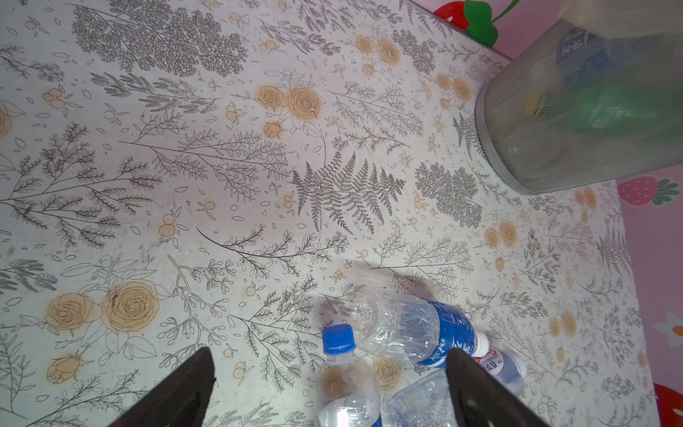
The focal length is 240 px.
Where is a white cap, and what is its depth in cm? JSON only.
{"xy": [482, 340], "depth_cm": 26.8}
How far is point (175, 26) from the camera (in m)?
0.258
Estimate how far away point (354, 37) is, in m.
0.341
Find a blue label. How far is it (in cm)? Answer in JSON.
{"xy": [456, 334], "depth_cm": 23.5}
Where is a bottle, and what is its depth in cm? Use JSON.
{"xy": [347, 397], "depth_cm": 21.0}
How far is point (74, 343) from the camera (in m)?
0.187
